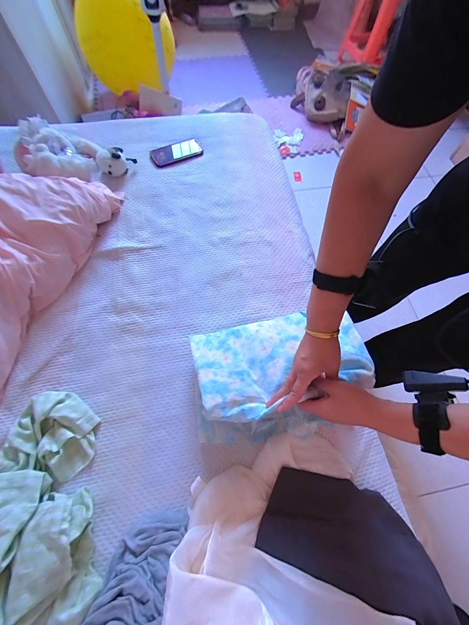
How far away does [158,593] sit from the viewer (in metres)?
0.41

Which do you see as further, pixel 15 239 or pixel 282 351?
pixel 15 239

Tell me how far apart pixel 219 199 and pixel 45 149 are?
521 mm

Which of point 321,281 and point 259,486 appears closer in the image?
point 321,281

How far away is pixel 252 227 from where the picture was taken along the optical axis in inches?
30.43

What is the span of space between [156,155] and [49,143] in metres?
0.31

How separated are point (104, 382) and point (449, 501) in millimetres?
1280

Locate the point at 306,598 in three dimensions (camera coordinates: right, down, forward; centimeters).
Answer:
(11.2, 44.5, 38.8)

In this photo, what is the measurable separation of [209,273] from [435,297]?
1.926 ft

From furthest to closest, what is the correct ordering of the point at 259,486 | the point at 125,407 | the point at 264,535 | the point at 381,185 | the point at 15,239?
the point at 15,239
the point at 125,407
the point at 259,486
the point at 264,535
the point at 381,185

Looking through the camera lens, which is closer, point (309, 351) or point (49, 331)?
point (309, 351)

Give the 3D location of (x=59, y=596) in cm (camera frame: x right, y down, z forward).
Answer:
(-29.1, 47.3, 42.5)

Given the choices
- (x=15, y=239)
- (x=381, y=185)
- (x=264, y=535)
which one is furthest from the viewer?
(x=15, y=239)

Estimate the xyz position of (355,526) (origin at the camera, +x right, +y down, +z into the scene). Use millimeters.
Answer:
(217, 385, 449)

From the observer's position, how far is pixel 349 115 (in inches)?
66.69

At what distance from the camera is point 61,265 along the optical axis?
673mm

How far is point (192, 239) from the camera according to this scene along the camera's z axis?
29.87 inches

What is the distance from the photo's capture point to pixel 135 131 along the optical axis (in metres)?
0.97

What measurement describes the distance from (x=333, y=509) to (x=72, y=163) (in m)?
1.10

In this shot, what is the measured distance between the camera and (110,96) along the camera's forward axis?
2034 millimetres

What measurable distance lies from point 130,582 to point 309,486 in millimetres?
340

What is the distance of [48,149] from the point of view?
770 mm

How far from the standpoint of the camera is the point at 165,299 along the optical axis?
2.227ft
